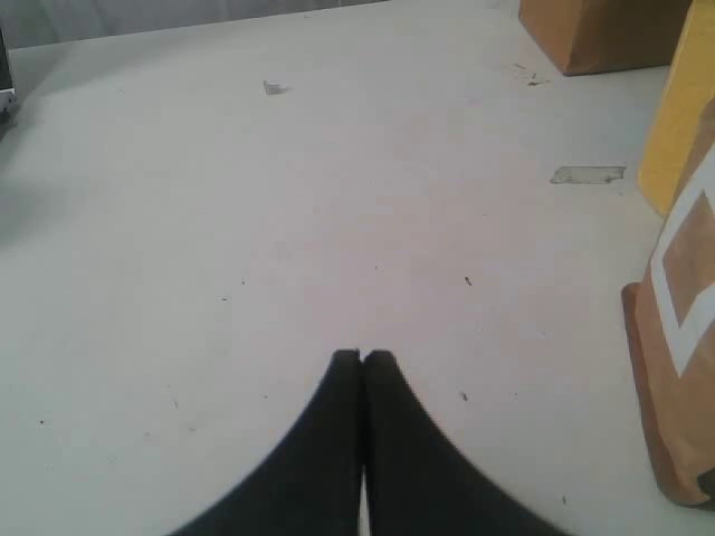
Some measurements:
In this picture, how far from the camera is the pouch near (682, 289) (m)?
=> 0.231
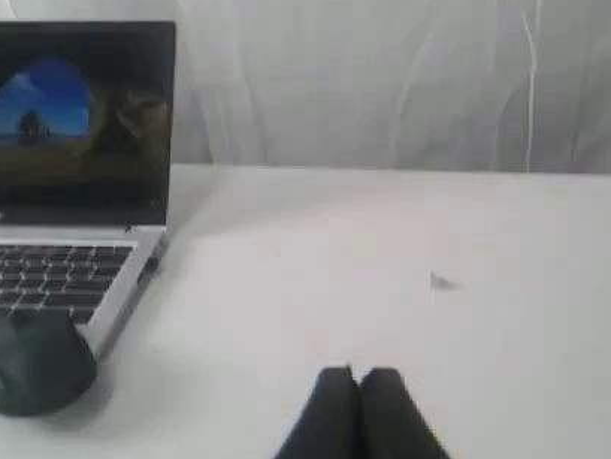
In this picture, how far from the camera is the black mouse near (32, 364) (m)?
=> 0.484
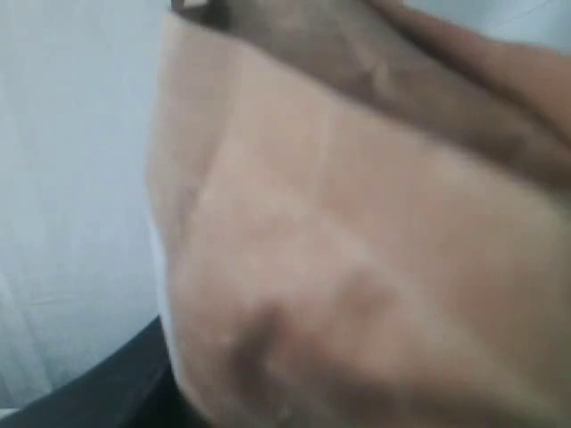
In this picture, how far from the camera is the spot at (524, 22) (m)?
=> 0.434
